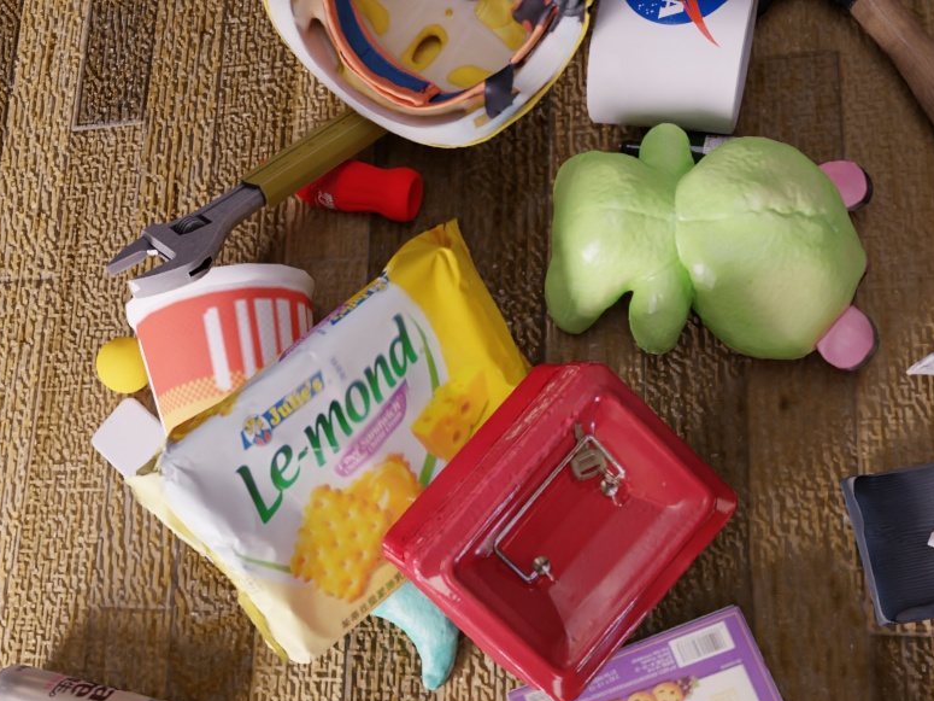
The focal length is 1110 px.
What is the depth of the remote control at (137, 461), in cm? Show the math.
Edges: (101, 423), (211, 555)
Real size across the line of sight ≈ 12.0 cm
Size in the image = √((211 - 101)² + (555 - 423)²) = 172 px
Distance from the camera = focal length × real size / size in the image = 1110 × 12.0 / 172 = 77.4 cm
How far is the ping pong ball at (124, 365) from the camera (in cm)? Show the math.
Edges: (121, 337), (121, 393)
Real size across the line of sight ≈ 4.0 cm
Size in the image = 393 - 337 = 56 px
Distance from the camera = focal length × real size / size in the image = 1110 × 4.0 / 56 = 79.3 cm
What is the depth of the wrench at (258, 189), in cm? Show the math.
Edges: (130, 280), (386, 130)
Real size across the line of sight ≈ 19.5 cm
Size in the image = √((386 - 130)² + (280 - 130)²) = 297 px
Distance from the camera = focal length × real size / size in the image = 1110 × 19.5 / 297 = 72.9 cm
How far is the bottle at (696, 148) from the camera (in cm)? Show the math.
Edges: (619, 143), (726, 142)
Real size across the line of sight ≈ 6.9 cm
Size in the image = √((726 - 619)² + (143 - 142)²) = 107 px
Distance from the camera = focal length × real size / size in the image = 1110 × 6.9 / 107 = 71.6 cm
